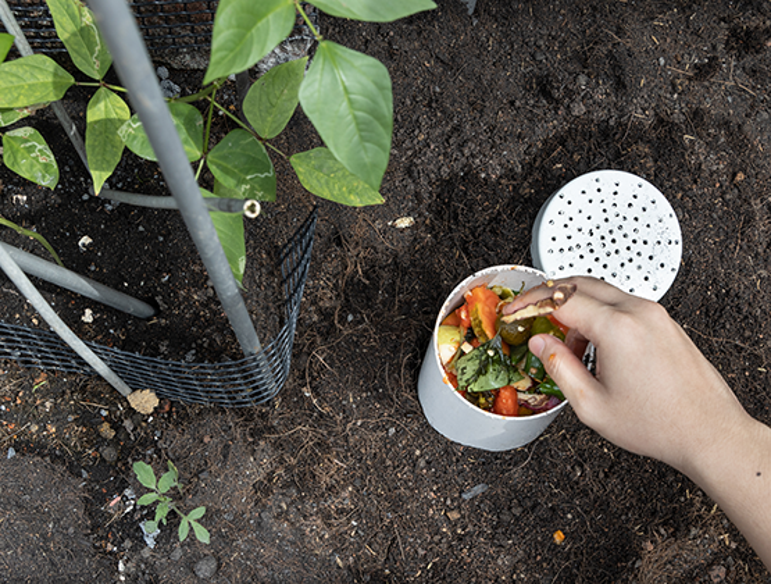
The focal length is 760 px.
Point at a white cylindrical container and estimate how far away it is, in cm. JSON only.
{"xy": [454, 403], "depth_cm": 54.4}
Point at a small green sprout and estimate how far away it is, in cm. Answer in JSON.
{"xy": [167, 501], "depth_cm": 58.0}
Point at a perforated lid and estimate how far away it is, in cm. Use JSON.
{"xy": [610, 234], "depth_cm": 65.4}
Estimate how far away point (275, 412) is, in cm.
62.0
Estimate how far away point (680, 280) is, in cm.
67.3
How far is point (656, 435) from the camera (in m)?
0.451
